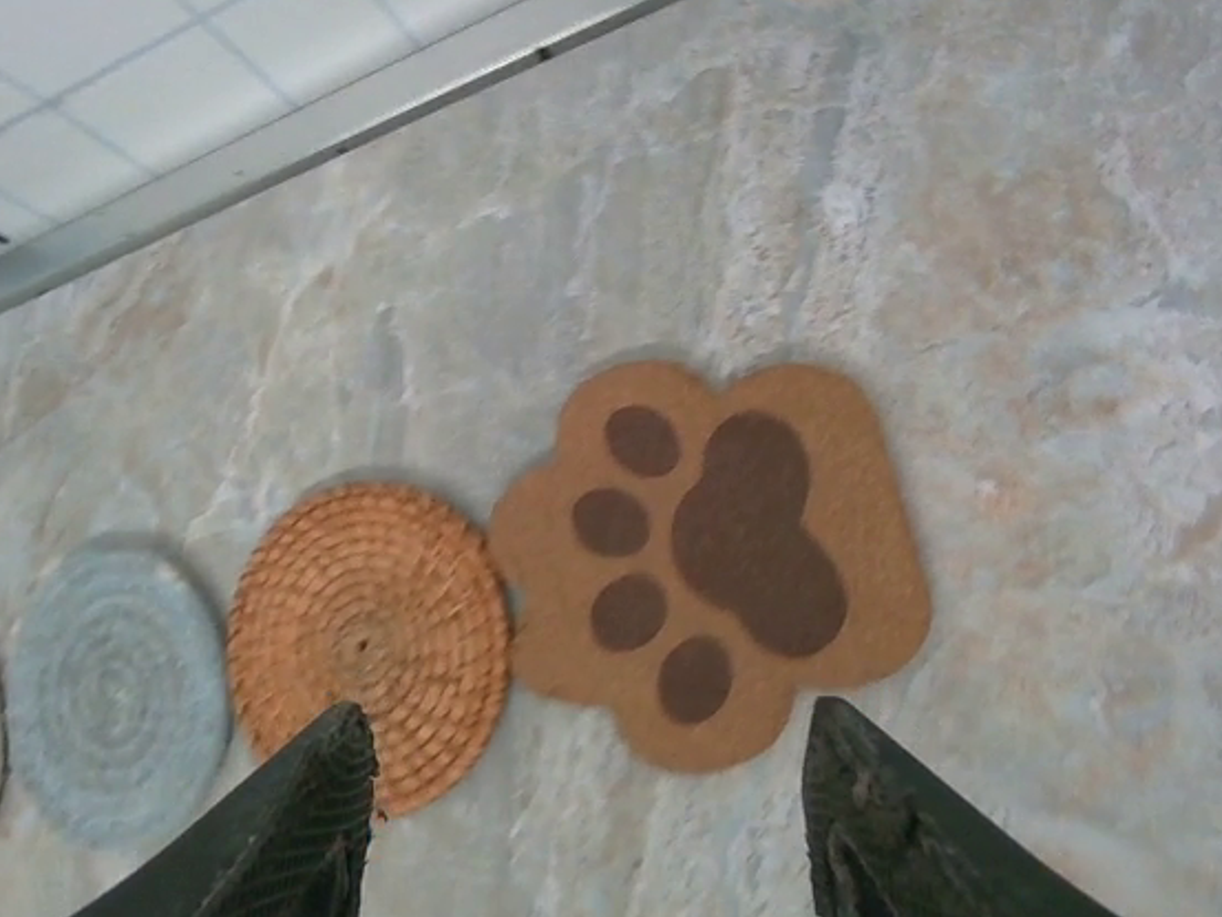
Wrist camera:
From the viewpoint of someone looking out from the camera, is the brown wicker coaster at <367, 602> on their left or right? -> Left.
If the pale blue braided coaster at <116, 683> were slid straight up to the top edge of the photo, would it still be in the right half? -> No.
